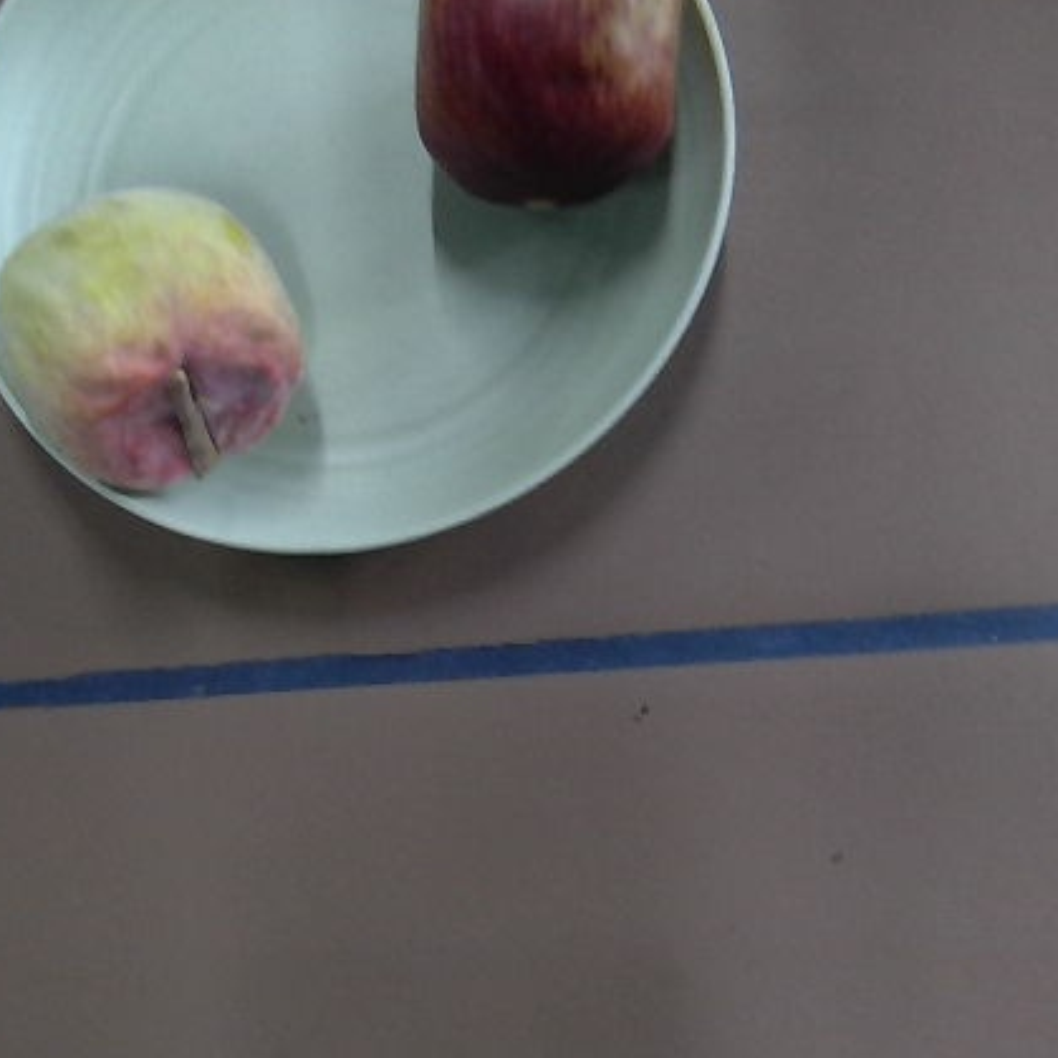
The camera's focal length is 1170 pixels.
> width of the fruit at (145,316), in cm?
Maybe 7.3 centimeters.
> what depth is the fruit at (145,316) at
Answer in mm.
284 millimeters or so.
